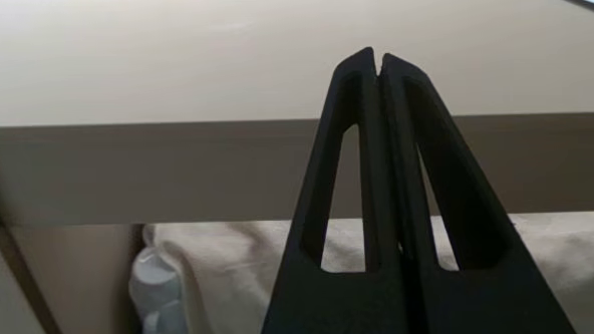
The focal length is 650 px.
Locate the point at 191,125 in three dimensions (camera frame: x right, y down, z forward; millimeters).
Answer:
(-66, -26, 410)

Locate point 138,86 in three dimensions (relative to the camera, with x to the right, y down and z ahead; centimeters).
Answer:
(-10.6, -5.4, 43.7)

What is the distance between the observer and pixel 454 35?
46.3cm

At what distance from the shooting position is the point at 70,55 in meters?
0.467

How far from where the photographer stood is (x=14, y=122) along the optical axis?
41.5cm

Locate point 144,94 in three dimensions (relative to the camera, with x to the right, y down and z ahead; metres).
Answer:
(-0.100, -0.048, 0.430)

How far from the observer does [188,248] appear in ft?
2.404

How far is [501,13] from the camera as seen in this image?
0.482 m

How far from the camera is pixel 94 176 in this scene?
446mm

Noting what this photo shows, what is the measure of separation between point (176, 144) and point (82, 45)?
12.3 cm

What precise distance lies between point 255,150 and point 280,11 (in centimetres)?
13.2

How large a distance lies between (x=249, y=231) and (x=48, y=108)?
0.355 metres

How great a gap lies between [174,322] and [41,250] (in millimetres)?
231

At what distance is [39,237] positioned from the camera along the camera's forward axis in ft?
1.801

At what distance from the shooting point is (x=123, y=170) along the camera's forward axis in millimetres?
440

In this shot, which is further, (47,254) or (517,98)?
(47,254)

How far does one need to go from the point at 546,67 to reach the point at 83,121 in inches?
12.00

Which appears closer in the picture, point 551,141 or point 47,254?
point 551,141

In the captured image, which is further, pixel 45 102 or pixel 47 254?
pixel 47 254

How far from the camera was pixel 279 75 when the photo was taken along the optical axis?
439 millimetres

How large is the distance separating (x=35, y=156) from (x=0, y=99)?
4.5 centimetres
